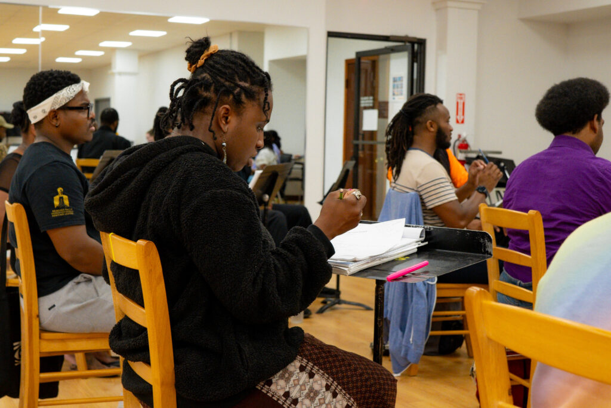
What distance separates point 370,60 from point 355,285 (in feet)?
9.94

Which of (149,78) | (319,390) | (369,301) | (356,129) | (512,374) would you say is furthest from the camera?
(356,129)

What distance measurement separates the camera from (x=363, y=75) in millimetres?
7164

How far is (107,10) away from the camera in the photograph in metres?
5.38

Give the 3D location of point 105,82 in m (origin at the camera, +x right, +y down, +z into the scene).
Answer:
(-1.75, -1.06, 5.58)

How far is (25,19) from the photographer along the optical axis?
521cm

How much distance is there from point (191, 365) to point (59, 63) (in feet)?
15.7

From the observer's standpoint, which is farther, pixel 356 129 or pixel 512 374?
pixel 356 129

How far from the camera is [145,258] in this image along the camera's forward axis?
1162 mm

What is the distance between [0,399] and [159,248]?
1.88 metres

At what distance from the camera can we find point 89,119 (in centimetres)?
249

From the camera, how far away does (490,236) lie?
1680mm

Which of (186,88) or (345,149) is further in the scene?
(345,149)

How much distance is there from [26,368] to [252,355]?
3.80 feet

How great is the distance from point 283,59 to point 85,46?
1778mm

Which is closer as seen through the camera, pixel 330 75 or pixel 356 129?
pixel 356 129

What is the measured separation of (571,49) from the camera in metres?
7.67

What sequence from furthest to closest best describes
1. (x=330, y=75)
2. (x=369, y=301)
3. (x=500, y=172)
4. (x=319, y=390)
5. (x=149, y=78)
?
(x=330, y=75)
(x=149, y=78)
(x=369, y=301)
(x=500, y=172)
(x=319, y=390)

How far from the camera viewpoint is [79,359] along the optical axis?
8.25 ft

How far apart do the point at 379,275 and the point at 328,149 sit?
22.5 ft

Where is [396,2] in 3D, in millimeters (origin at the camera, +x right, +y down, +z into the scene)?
(971, -2151, 6824)

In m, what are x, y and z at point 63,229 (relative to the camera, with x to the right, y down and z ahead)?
(-0.80, 0.08, 2.11)

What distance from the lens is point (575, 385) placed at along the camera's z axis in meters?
0.78
